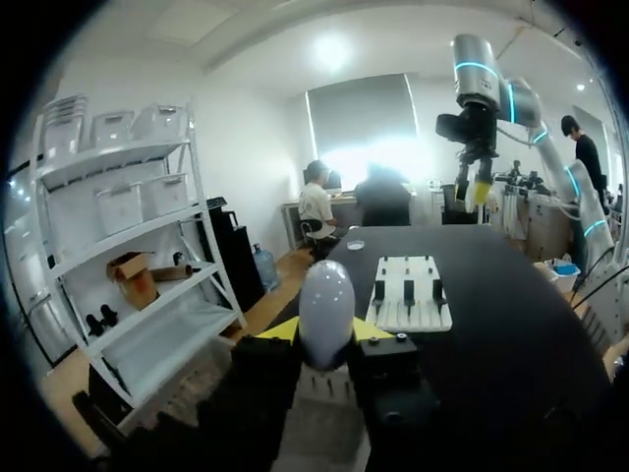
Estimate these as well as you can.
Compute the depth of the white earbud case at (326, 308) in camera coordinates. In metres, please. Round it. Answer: 0.08m.
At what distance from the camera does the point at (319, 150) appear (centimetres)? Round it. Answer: 303cm.
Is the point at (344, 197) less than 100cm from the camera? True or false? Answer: False.
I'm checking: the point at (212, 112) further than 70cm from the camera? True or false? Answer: True.
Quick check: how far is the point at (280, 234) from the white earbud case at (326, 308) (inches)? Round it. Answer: 106in.
